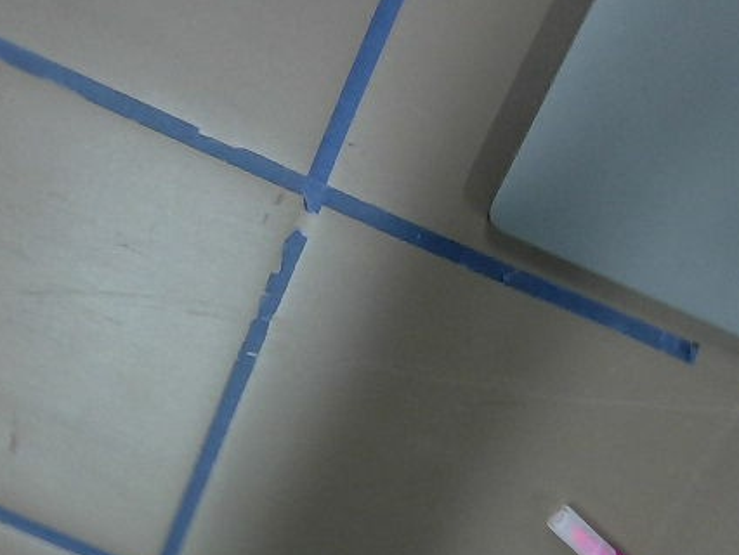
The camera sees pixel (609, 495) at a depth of 42.2 centimeters.
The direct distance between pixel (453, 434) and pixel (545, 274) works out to 9.5 centimeters.
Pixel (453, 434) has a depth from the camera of 41.9 centimeters.
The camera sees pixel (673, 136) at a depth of 37.7 centimeters.
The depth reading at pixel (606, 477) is 42.0 centimeters.
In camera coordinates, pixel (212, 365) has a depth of 41.7 centimeters.
